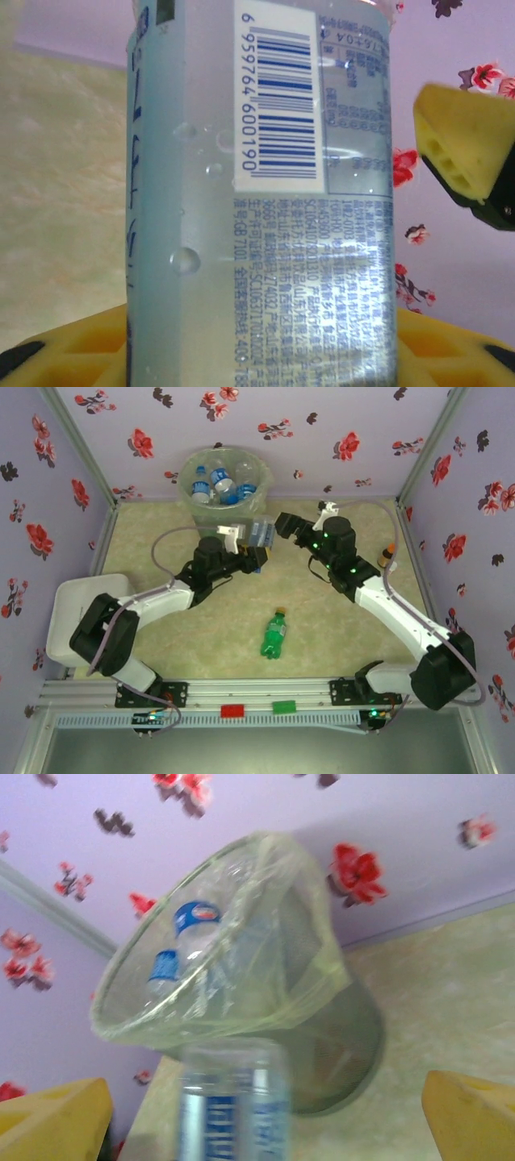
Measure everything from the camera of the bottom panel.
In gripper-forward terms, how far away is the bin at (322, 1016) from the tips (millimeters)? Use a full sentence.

The gripper's remaining advance to be level with the bin at (322, 1016) is 186 millimetres.

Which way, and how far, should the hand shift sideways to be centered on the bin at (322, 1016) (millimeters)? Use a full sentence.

The left-right offset of the bin at (322, 1016) with respect to the end effector is 58 millimetres right.

